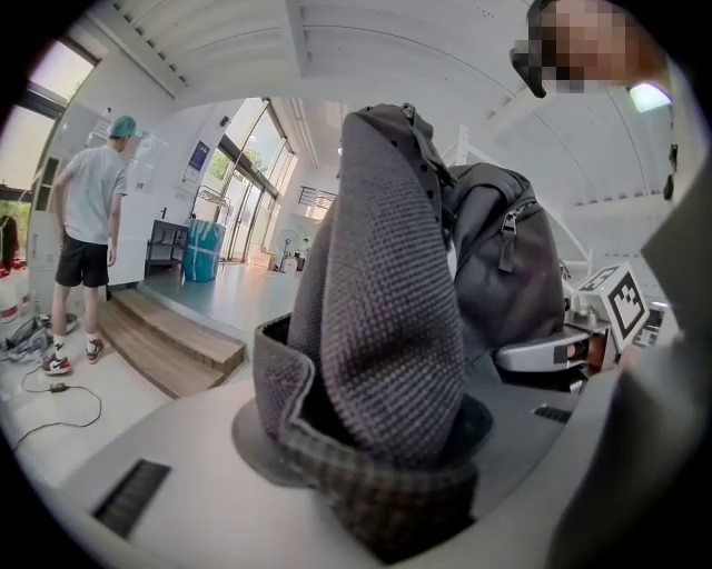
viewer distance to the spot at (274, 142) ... 415.9 cm
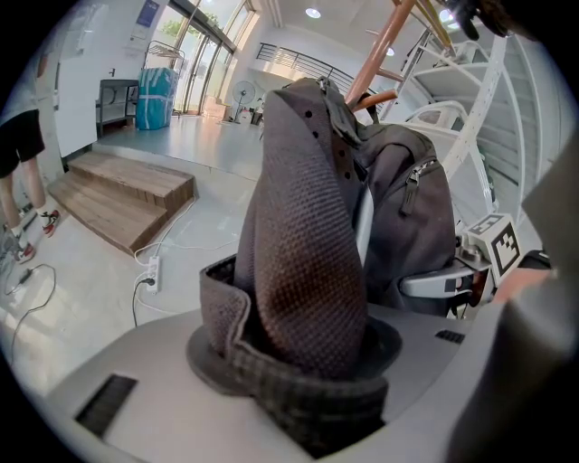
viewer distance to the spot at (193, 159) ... 88.1 cm
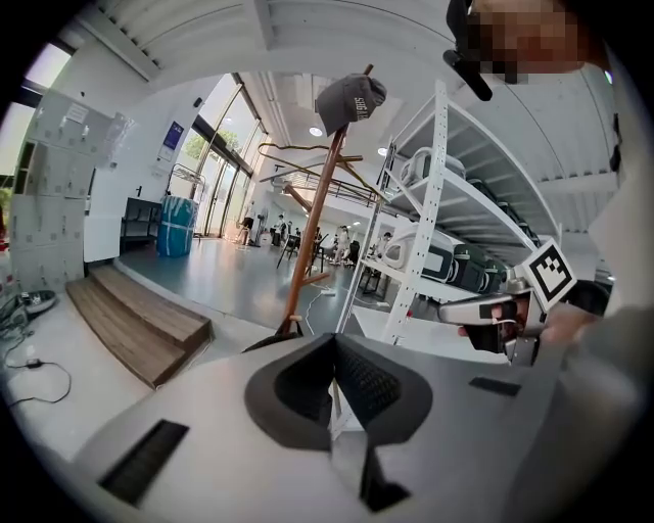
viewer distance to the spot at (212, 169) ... 330.3 cm
